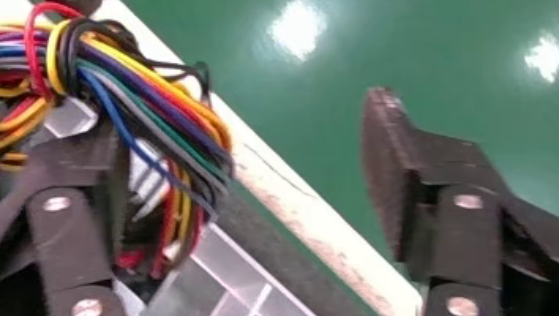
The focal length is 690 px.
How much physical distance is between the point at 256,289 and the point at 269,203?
50mm

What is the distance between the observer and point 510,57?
74.34 inches

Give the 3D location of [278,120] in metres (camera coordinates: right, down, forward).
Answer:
(-0.005, -0.077, 1.417)

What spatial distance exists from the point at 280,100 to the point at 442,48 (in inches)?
21.25

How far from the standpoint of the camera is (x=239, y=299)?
39.5 centimetres

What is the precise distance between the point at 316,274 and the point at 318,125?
107.5cm

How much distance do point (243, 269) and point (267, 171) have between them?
5.6 cm

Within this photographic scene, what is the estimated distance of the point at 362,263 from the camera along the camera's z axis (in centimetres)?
40.9

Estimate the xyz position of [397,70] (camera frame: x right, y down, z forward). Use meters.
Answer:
(0.272, -0.208, 1.648)

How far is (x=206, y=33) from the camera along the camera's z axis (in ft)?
4.50

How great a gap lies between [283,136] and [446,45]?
0.59m

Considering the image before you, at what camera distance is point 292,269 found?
1.314ft

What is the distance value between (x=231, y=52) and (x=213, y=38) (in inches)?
1.82

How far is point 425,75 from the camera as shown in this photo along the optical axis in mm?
1697

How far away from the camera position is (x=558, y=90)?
1.96 m

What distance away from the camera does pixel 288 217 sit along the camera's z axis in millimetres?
392

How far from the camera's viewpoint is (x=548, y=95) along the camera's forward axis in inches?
75.94

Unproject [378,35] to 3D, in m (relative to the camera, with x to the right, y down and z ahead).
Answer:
(0.229, -0.291, 1.643)
